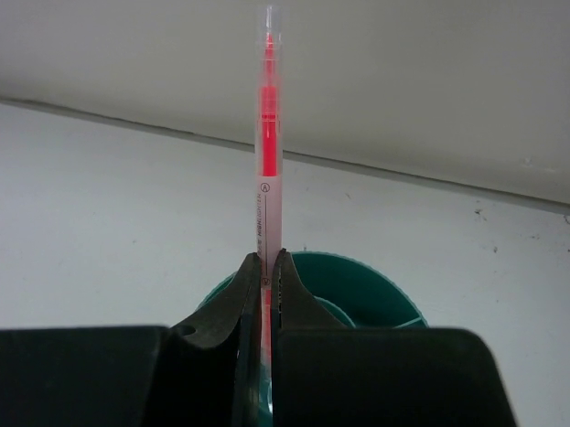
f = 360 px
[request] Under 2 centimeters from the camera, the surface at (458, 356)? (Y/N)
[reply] N
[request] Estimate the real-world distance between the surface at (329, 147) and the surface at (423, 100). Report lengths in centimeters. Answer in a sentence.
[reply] The direct distance between the surface at (329, 147) and the surface at (423, 100) works out to 12 centimeters.
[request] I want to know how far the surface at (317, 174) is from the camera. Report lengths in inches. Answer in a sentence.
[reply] The camera is separated from the surface at (317, 174) by 16 inches.
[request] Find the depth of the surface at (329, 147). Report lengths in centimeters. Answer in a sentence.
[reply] The surface at (329, 147) has a depth from the camera of 44 centimeters.
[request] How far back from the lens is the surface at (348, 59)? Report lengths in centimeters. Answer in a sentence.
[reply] The distance from the camera to the surface at (348, 59) is 34 centimeters.
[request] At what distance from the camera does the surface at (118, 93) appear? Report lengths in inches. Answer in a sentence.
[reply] The estimated depth of the surface at (118, 93) from the camera is 20 inches.
